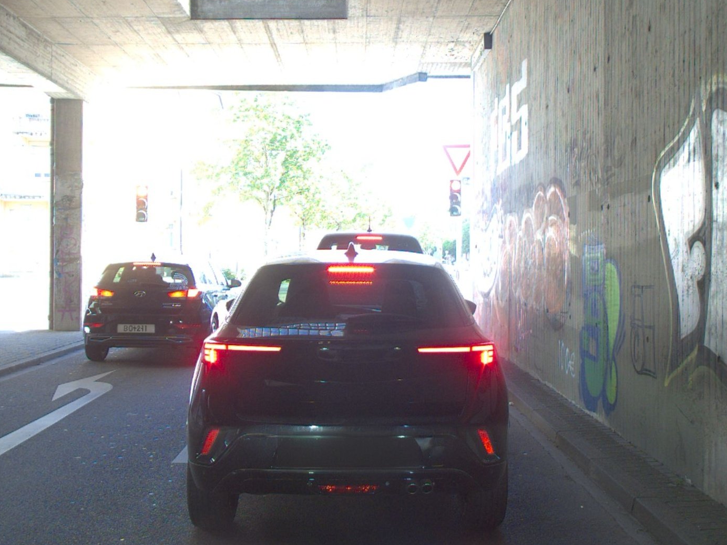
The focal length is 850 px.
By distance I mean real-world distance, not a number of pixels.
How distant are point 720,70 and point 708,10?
0.45m

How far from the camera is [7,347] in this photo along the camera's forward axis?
12908mm

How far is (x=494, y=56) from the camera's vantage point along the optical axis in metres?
13.4

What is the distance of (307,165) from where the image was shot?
184ft

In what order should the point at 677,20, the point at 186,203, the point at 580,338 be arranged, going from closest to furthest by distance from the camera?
the point at 677,20
the point at 580,338
the point at 186,203

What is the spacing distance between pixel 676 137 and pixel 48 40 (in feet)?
35.6

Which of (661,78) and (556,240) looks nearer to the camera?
(661,78)

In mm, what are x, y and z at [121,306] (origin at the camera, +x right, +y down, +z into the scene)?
(-3276, 437, 11620)

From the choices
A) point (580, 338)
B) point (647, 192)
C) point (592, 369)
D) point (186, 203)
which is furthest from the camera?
point (186, 203)

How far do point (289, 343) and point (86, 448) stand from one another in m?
3.21

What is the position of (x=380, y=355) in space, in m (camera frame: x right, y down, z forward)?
(0.08, 0.40, 4.29)

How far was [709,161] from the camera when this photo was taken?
5.25 metres

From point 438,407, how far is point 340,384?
50 centimetres

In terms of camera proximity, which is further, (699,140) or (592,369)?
(592,369)

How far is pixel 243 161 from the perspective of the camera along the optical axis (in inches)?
2139

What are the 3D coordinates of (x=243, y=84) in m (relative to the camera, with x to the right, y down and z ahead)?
(-2.43, -3.63, 17.15)

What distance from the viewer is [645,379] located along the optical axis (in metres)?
6.50

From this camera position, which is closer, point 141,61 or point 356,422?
point 356,422

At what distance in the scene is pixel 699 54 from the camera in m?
5.41

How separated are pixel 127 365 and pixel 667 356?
785 centimetres

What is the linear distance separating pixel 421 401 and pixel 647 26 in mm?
3733

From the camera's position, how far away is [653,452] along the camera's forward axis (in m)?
6.22

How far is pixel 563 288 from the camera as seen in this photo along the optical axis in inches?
355
